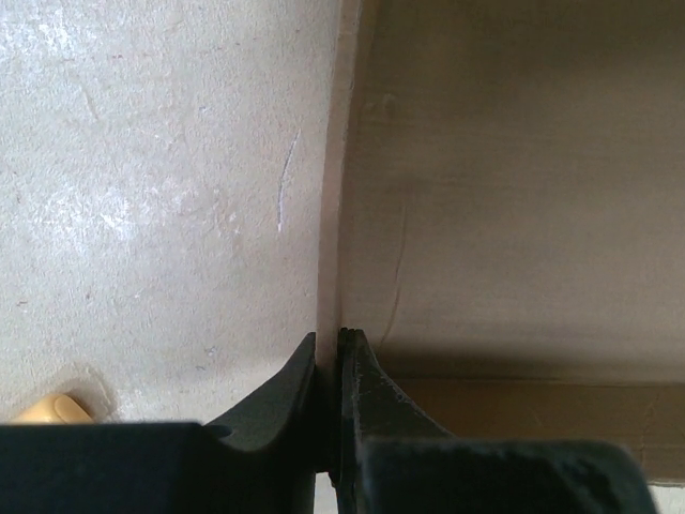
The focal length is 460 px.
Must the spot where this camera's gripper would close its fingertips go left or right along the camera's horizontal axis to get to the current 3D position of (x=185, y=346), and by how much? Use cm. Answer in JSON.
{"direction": "left", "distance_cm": 5.7}

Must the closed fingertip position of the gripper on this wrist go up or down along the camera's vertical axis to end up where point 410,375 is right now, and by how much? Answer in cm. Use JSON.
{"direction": "down", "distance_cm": 2.3}

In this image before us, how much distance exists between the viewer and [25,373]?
16.8 centimetres

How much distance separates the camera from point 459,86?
0.165 m

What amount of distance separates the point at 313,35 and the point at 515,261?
4.50 inches

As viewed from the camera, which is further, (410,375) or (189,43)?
(410,375)

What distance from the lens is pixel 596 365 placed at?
19.5 cm

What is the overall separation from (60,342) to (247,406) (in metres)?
0.114

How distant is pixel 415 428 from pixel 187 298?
117 millimetres

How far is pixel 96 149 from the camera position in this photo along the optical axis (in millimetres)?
158

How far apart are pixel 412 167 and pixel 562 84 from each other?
6.5 centimetres

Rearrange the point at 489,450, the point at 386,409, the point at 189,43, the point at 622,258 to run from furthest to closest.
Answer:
1. the point at 622,258
2. the point at 189,43
3. the point at 386,409
4. the point at 489,450

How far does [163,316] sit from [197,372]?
2.5 cm

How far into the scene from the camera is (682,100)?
172 mm

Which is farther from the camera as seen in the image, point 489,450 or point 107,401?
point 107,401

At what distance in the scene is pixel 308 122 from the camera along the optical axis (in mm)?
166

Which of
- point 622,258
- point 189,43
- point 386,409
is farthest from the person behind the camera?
point 622,258

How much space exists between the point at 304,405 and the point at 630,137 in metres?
0.164

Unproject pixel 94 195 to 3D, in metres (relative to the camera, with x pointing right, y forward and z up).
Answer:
(-0.085, 0.160, 0.021)

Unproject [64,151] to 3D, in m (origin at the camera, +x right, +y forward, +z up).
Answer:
(-0.092, 0.156, 0.035)

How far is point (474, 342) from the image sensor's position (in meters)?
0.187

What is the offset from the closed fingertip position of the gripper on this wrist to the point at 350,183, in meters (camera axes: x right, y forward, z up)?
(0.005, 0.022, 0.052)

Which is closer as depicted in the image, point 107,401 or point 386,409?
point 386,409

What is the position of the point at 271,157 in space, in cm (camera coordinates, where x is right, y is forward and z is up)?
(-2.5, 16.6, 3.5)

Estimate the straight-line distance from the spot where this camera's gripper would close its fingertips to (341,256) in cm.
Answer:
3.7

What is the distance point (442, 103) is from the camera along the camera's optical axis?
166 millimetres

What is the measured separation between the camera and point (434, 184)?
172 millimetres
